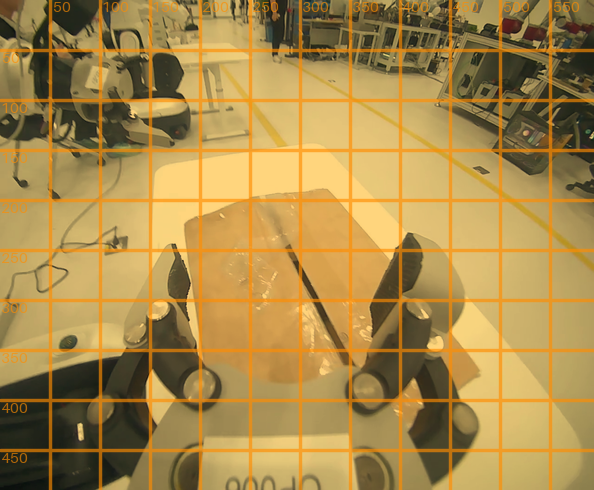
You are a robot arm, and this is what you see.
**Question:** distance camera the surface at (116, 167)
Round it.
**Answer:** 1.7 m

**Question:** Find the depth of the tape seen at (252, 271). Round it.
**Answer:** 0.3 m

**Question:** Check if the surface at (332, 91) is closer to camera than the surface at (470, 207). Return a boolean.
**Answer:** false

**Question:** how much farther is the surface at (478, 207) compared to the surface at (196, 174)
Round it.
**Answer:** 0.9 m

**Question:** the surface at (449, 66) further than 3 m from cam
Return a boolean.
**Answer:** true

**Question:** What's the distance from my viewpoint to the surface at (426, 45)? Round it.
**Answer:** 4.0 m

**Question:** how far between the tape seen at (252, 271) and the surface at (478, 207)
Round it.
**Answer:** 2.0 m

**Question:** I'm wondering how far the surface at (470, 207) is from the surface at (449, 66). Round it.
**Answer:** 5.3 m

